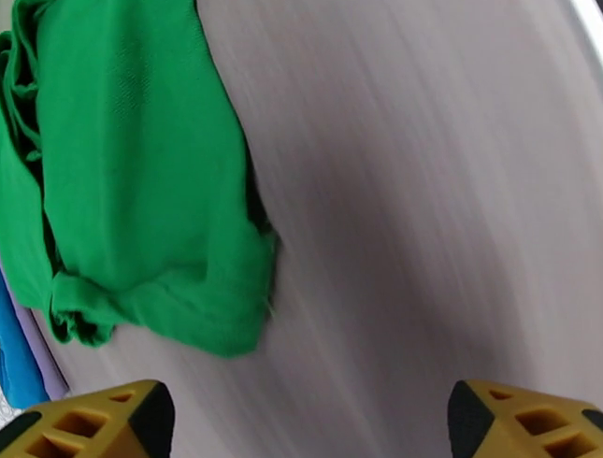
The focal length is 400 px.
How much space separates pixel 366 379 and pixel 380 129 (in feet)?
0.317

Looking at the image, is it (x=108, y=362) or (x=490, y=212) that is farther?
(x=108, y=362)

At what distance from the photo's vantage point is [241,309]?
0.159 m

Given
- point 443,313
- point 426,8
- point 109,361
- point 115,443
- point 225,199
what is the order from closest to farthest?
point 115,443, point 426,8, point 443,313, point 225,199, point 109,361

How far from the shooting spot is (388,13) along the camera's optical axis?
10.5 cm

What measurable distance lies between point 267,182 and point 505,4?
103mm

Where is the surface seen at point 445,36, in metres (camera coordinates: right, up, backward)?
(0.043, 0.057, -0.100)

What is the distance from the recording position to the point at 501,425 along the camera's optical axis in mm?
65

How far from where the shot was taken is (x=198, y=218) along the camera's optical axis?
0.532ft

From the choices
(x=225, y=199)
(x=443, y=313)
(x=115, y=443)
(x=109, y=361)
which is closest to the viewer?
(x=115, y=443)

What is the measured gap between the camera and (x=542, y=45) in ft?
0.286

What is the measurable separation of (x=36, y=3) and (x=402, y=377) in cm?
29.0

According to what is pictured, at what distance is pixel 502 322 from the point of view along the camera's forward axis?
117 mm

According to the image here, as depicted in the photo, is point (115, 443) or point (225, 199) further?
point (225, 199)

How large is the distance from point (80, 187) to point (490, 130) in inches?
7.85

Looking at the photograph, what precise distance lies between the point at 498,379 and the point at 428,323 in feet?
0.119

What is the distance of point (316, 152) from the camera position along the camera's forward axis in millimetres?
131

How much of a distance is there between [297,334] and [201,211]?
0.211 ft

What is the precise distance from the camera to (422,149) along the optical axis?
0.114 meters

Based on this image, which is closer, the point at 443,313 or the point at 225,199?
the point at 443,313

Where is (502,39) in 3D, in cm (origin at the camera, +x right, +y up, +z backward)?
(5.9, 5.5, -9.2)

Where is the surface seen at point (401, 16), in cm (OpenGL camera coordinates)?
(3.1, 6.5, -10.4)

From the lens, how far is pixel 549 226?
102 millimetres
